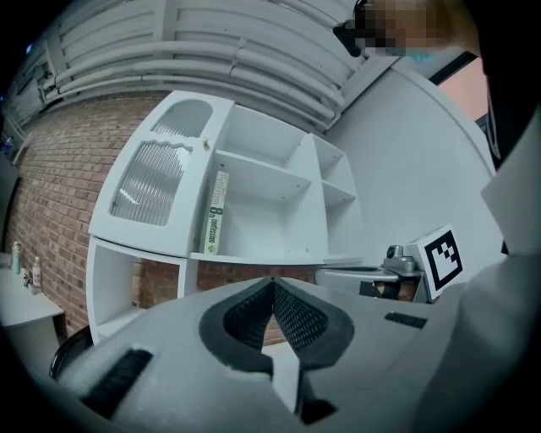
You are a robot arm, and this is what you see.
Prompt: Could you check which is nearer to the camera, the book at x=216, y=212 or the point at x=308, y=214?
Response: the book at x=216, y=212

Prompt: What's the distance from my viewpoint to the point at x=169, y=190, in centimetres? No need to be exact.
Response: around 27cm

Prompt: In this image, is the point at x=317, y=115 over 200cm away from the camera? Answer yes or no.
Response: no

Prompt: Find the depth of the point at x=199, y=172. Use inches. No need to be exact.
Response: around 12in

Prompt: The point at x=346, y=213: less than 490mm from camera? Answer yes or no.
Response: no

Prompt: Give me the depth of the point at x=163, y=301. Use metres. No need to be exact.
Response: around 0.39m

